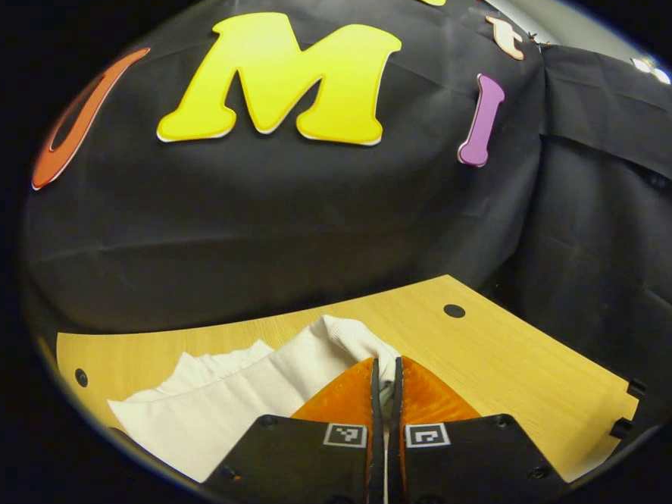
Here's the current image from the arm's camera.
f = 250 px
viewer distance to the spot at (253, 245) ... 41.1 centimetres
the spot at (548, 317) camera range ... 63.2 centimetres
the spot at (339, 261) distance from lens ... 49.4 centimetres
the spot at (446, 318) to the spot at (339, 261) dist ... 26.6 centimetres
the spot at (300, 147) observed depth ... 36.2 centimetres
